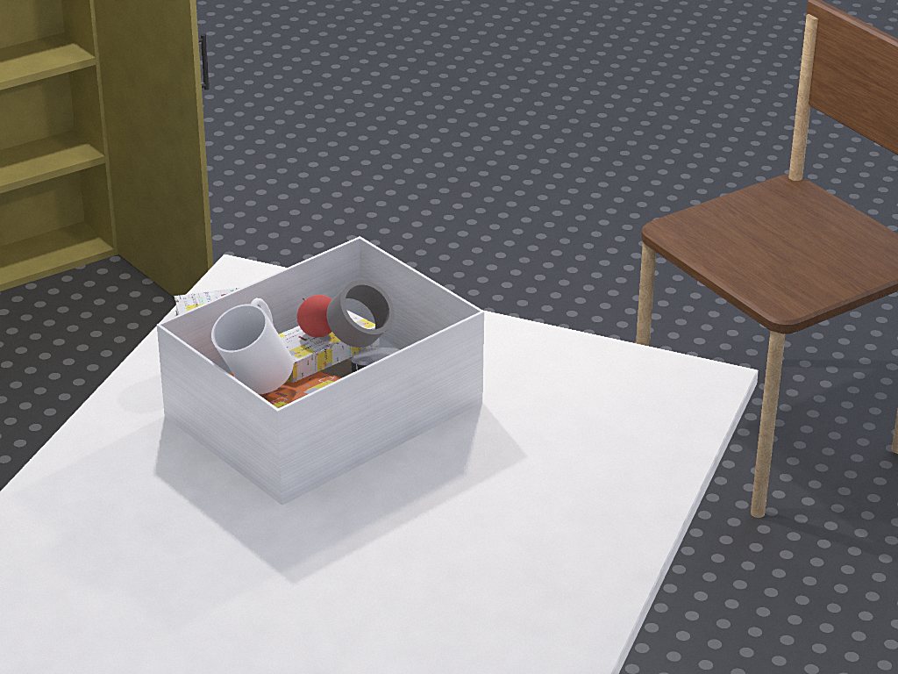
What's the distance to the mug at column 253, row 347 from the camera position? [cm] No need to be exact. Answer in JSON.
Answer: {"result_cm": 303}
Give me the range from the camera to the spot at pixel column 321, row 279. [cm] No need to be exact. Answer in JSON.
Answer: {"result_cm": 333}
Distance from the mug at column 253, row 347 to the spot at pixel column 444, row 440? [cm] No need to be exact. Answer in JSON.
Answer: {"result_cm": 35}
how far away is the spot at pixel column 444, row 440 from the camera in this shot
[cm] No need to be exact. Answer in JSON.
Answer: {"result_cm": 318}
Which one's further back, the spot at pixel column 267, row 442 or the spot at pixel column 248, row 246? Answer in JSON.
Answer: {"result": "spot at pixel column 248, row 246"}
Let me know the depth of the spot at pixel column 84, row 195. [cm] No need to be exact. Answer in JSON.
Answer: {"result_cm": 491}
How far into the scene is the spot at pixel column 482, row 348, counting from the camera? [cm] No need to be exact. Answer in JSON.
Answer: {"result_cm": 321}
